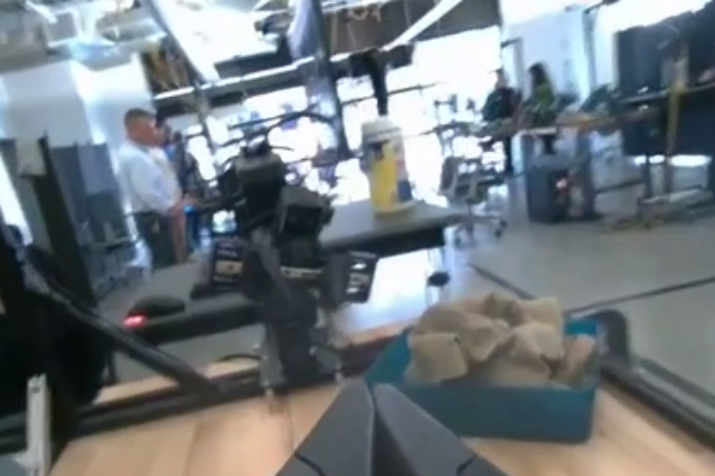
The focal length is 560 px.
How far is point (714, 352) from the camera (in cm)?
242.3
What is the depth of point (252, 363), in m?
0.959
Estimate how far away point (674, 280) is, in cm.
331.4
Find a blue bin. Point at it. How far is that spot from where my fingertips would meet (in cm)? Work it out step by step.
Where the fingertips would meet: pixel (373, 409), depth: about 10.9 cm
Blue bin: pixel (538, 414), depth: about 57.5 cm
Ahead = object depth - fingertip depth = 57.5 - 10.9 = 46.6 cm
Right of the fingertips: about 21.7 cm
Down from the fingertips: about 8.5 cm
Distance = sqrt(ahead^2 + right^2 + down^2) = sqrt(46.6^2 + 21.7^2 + 8.5^2) = 52.1 cm
